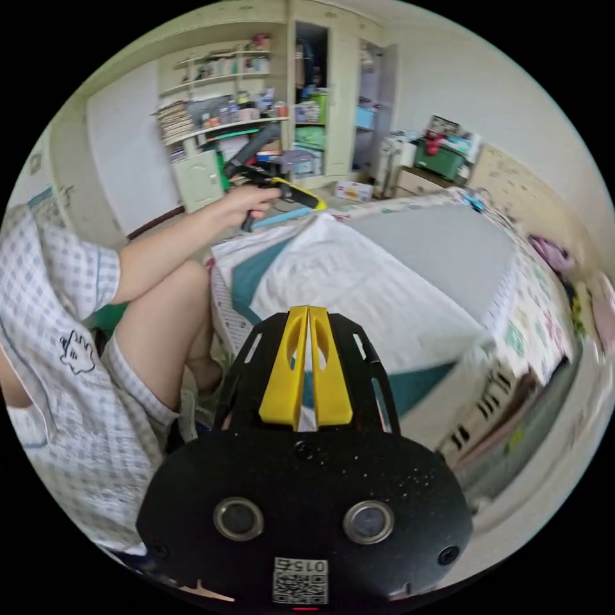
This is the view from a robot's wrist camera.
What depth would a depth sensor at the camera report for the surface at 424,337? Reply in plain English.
Maybe 0.274 m.

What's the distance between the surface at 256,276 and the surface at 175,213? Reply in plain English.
Roughly 2.609 m in a straight line.

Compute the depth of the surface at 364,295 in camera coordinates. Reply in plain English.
Depth: 0.326 m.

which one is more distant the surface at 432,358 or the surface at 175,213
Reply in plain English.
The surface at 175,213 is deeper.

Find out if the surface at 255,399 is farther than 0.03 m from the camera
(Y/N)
Y.

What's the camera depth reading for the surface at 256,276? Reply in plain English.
The depth is 0.357 m.

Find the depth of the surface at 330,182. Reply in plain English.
That's 2.048 m.

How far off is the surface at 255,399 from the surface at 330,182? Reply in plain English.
It comes to 2.659 m.

